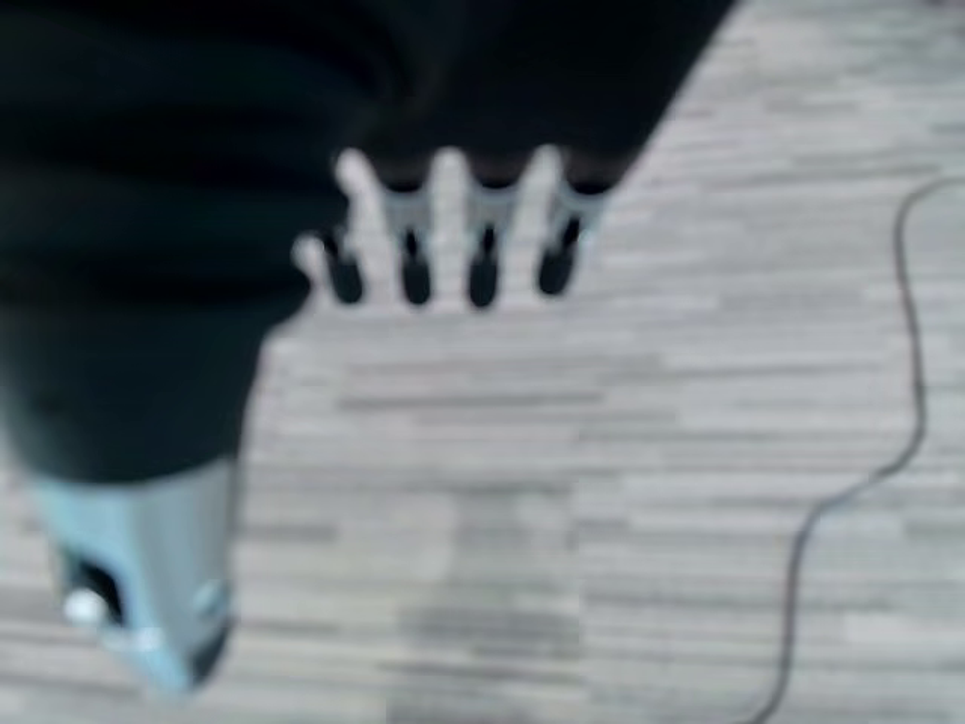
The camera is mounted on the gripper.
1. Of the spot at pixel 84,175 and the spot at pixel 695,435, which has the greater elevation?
spot at pixel 84,175
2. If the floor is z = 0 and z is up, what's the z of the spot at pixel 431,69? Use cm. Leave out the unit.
54
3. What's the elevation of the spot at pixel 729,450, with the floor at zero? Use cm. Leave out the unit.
0
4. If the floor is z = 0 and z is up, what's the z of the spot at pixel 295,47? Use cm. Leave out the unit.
55
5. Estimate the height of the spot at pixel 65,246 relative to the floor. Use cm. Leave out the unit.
54
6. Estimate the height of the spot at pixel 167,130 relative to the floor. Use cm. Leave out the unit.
55
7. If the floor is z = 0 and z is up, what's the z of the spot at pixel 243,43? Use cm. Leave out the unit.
55
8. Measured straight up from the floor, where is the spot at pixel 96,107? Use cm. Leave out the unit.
55
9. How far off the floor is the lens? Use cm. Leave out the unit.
58
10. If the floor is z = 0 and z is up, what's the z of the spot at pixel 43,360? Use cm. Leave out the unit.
53
